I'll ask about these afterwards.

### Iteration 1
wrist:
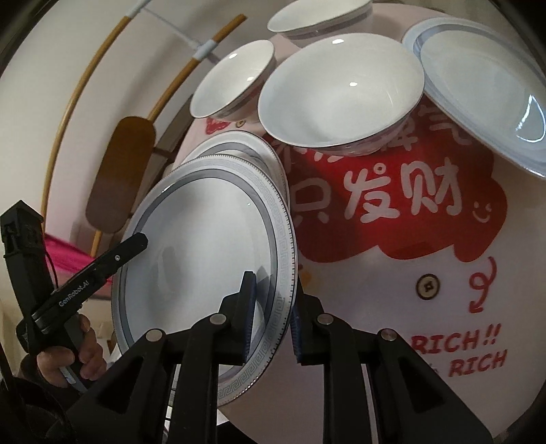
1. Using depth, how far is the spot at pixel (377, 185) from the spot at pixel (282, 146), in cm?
About 9.8 cm
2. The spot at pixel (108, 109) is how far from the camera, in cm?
About 82.6 cm
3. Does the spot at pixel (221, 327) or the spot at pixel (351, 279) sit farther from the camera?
The spot at pixel (351, 279)

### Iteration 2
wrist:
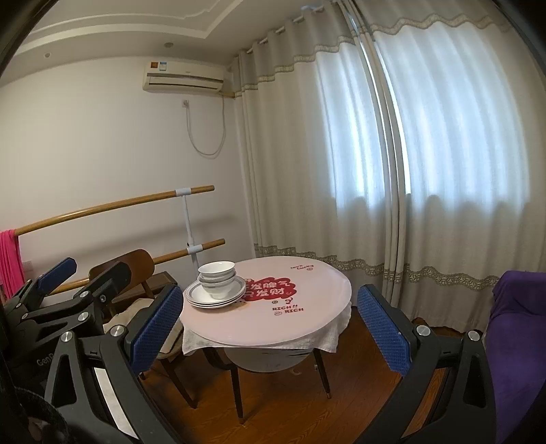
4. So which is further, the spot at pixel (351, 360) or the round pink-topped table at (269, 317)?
The spot at pixel (351, 360)
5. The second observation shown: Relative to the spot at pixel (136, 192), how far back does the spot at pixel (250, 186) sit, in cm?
About 60.5 cm
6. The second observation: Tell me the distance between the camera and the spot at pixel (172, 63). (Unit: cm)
About 137.3 cm
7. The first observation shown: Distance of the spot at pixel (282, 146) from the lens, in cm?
About 19.2 cm
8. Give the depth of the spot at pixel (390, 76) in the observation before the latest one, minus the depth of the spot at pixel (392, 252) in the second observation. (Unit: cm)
-97.8 cm
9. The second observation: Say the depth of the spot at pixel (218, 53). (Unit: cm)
About 164.3 cm
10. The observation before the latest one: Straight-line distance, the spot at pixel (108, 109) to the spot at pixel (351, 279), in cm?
About 142.8 cm
